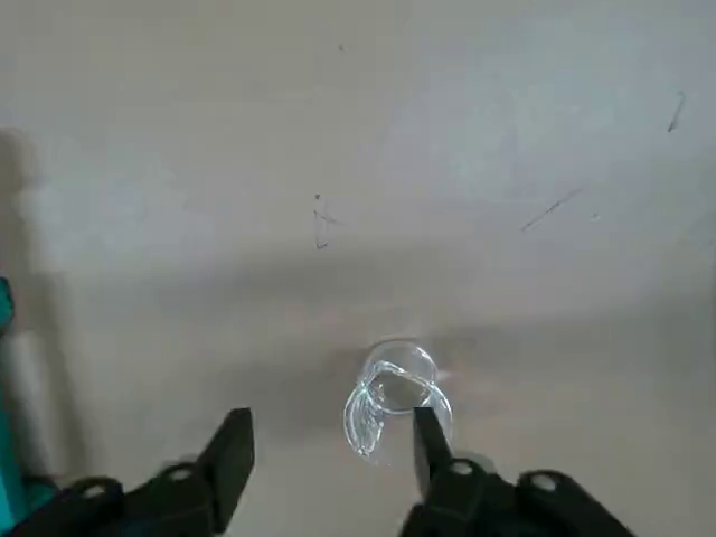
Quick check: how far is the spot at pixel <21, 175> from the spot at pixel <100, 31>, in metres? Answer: 0.098 metres
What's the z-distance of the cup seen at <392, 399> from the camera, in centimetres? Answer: 25.6 centimetres
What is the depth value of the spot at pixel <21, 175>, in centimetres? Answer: 26.0 centimetres
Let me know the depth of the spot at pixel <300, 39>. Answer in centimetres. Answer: 23.2 centimetres
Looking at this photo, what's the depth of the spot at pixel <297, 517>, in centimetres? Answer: 27.5 centimetres
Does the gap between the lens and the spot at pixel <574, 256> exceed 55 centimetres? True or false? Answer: False
